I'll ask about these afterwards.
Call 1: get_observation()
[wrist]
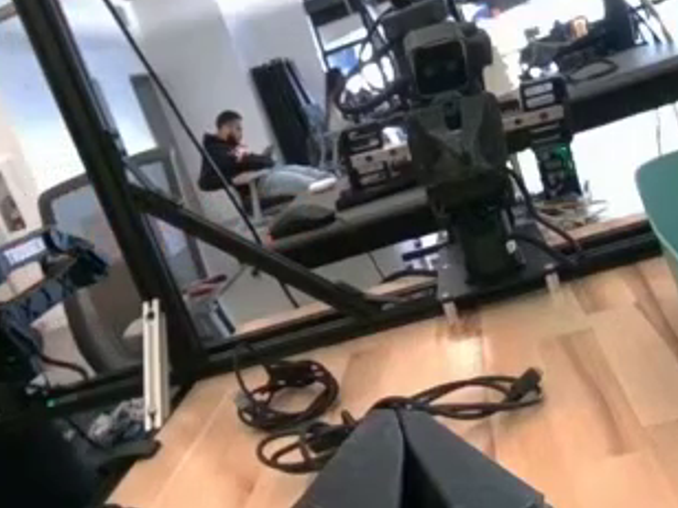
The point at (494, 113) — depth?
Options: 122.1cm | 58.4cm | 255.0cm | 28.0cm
58.4cm
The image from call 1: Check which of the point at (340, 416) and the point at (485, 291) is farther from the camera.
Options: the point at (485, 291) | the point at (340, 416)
the point at (485, 291)
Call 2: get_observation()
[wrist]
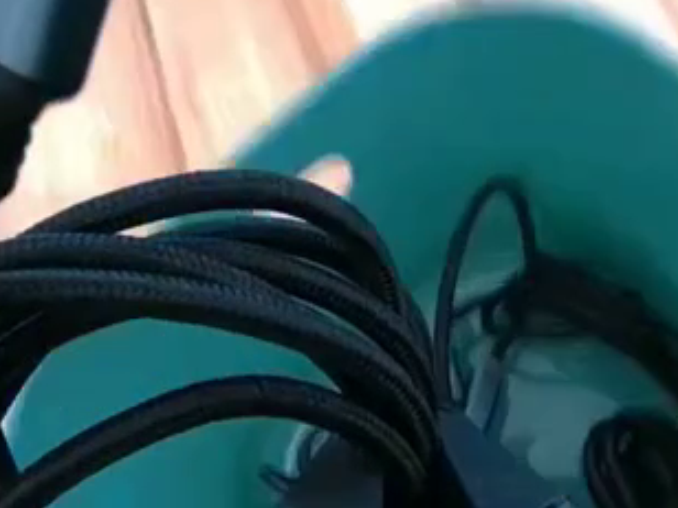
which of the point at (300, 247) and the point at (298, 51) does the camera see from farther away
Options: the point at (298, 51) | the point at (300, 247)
the point at (298, 51)
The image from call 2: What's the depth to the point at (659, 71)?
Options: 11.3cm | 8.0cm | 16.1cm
16.1cm
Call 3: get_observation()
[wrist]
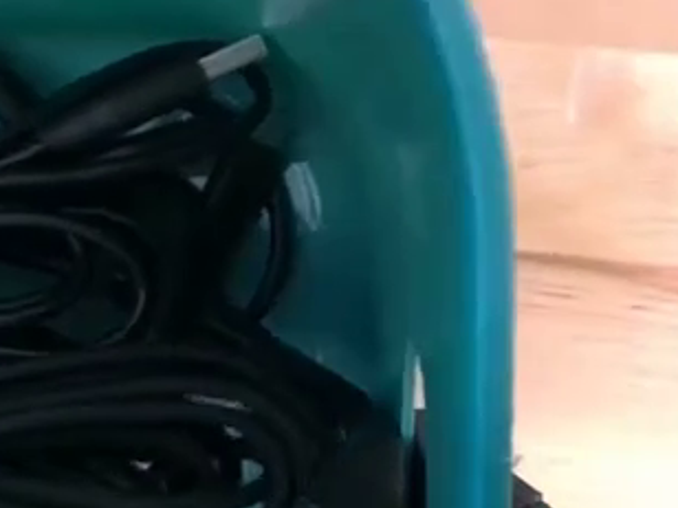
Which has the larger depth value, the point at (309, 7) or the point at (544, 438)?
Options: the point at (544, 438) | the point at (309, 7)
the point at (544, 438)
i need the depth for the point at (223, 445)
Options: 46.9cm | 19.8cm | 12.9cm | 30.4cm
12.9cm
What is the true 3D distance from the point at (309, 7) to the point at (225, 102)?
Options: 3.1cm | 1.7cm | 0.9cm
3.1cm
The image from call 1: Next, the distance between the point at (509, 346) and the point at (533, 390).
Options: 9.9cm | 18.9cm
9.9cm
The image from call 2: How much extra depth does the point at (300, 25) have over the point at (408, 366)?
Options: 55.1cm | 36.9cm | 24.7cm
24.7cm
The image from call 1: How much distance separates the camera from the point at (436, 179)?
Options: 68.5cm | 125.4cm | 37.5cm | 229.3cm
68.5cm
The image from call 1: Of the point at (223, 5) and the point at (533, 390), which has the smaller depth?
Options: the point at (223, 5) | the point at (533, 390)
the point at (533, 390)
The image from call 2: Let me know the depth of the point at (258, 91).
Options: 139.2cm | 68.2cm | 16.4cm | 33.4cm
33.4cm
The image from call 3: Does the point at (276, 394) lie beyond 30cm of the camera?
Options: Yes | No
No
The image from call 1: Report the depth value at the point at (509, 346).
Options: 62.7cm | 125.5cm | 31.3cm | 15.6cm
62.7cm
